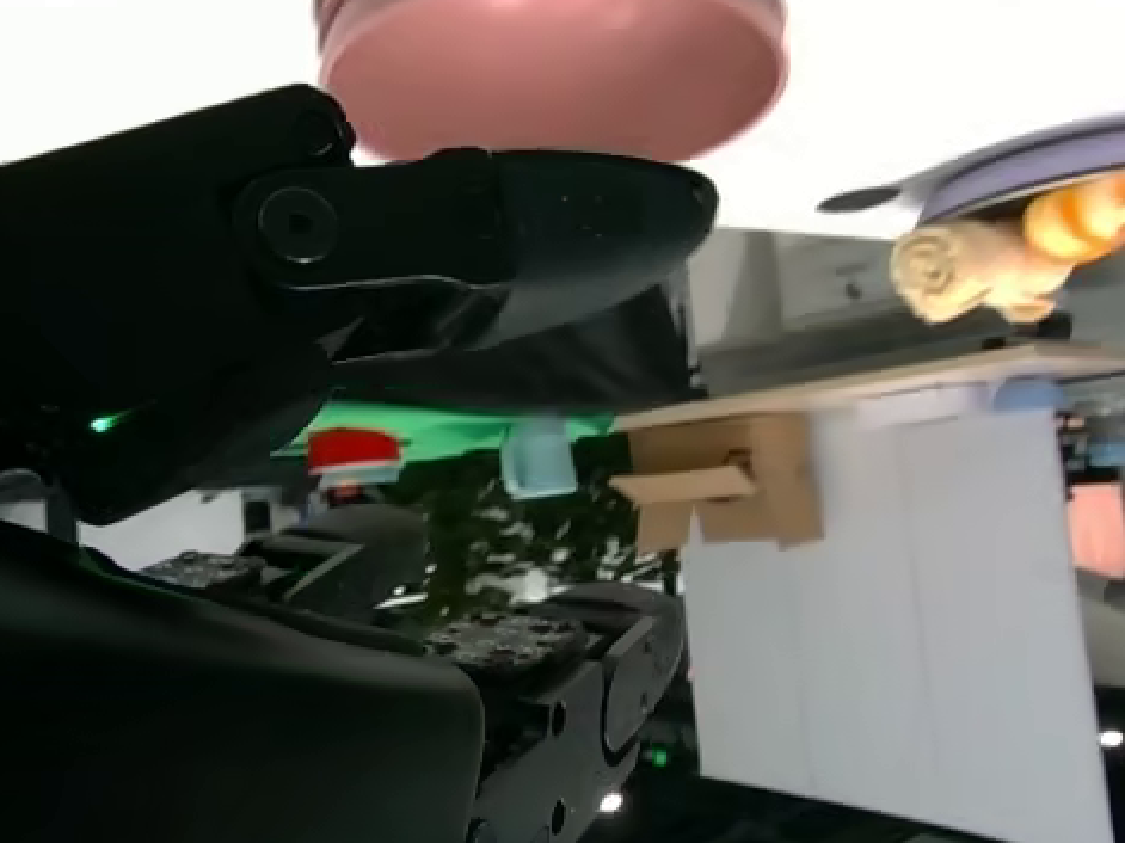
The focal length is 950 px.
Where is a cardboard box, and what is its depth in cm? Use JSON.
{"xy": [734, 474], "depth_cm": 212.0}
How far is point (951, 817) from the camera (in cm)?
212.1
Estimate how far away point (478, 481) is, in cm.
359.5
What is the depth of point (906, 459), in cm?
211.9
